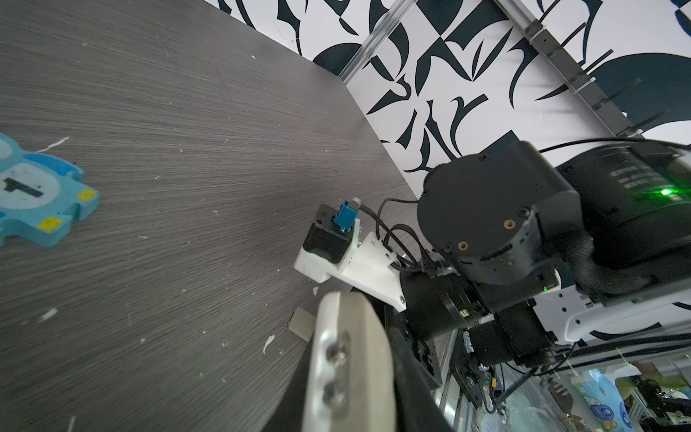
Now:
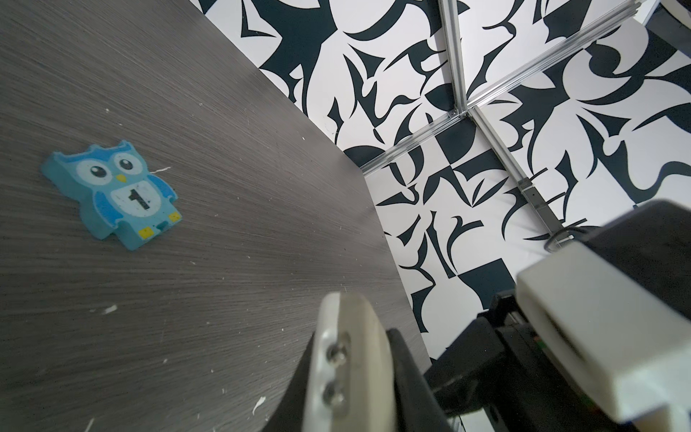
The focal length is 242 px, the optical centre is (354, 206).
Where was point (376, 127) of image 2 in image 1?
[341, 16]
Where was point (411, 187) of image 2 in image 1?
[401, 79]
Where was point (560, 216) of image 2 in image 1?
[579, 57]
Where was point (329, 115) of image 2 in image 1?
[279, 16]
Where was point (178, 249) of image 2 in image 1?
[117, 228]
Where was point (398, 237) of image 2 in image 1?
[397, 141]
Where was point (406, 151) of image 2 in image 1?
[386, 36]
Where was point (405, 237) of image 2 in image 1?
[404, 139]
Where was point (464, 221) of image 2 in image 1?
[466, 101]
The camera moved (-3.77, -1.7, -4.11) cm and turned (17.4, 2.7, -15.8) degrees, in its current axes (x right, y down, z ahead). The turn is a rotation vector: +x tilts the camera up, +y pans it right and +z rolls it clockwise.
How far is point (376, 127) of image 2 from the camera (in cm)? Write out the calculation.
Match in image 1: (341, 16)
Lens distortion: small, but non-square pixels can throw off triangulation
Depth by eye ≈ 82.9 cm
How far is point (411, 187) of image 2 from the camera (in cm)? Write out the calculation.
Match in image 1: (401, 79)
Lens distortion: small, but non-square pixels can throw off triangulation
Depth by eye ≈ 89.4 cm
